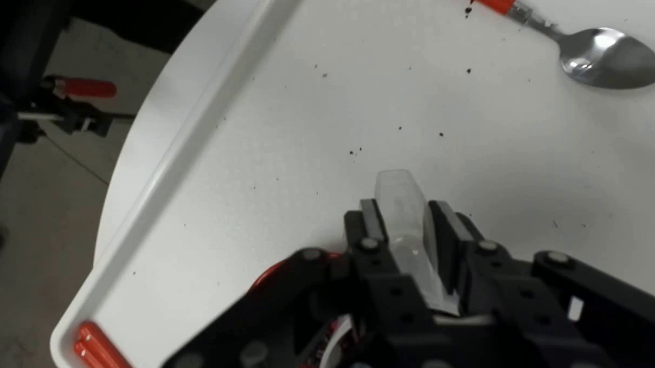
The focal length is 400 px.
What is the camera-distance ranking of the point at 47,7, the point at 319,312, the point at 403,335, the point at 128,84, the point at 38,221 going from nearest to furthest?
the point at 403,335
the point at 319,312
the point at 47,7
the point at 128,84
the point at 38,221

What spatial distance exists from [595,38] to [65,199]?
1759mm

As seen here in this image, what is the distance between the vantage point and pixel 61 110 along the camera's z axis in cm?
38.1

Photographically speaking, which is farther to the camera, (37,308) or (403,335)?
(37,308)

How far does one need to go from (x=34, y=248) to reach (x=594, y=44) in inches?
77.13

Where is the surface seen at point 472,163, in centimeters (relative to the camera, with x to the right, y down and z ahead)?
(11.8, -1.6, 32.3)

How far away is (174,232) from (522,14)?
36.7 cm

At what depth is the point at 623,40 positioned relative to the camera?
27.4 cm

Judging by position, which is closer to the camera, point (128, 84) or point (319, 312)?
point (319, 312)

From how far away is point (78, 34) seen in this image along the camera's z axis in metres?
1.386

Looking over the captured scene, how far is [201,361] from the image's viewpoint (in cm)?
8.3

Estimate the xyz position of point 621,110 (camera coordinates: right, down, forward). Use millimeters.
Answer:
(215, -54, 291)

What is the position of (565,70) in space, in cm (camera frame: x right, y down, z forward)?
(17.5, -8.4, 29.3)

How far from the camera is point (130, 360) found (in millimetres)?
442

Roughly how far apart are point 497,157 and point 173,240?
31.9 centimetres

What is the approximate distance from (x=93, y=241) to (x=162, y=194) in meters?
1.374

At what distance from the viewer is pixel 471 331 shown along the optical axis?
0.312 ft

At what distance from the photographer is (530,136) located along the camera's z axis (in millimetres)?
309

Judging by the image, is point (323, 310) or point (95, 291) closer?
point (323, 310)

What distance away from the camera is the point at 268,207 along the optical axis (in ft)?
1.240

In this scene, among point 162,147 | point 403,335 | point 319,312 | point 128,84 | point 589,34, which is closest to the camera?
point 403,335

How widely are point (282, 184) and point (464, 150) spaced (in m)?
0.164

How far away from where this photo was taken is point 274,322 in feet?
0.310
